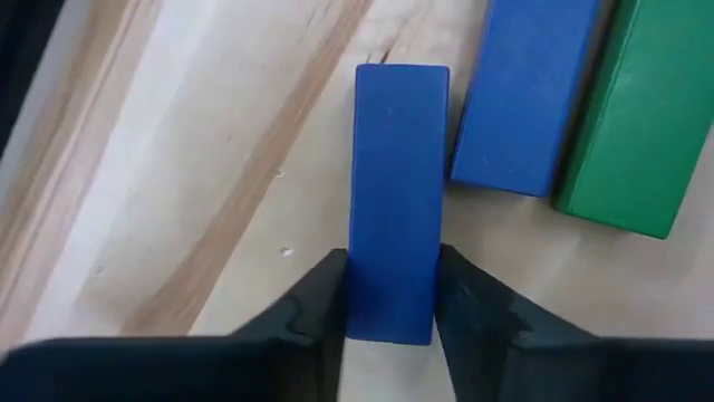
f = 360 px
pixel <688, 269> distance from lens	9.8cm
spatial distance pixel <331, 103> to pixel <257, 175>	3.3cm
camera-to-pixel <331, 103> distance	10.9cm
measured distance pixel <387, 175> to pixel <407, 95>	2.1cm
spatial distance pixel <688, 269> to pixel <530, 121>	6.3cm
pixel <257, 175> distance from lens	11.5cm
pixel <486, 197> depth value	10.4cm
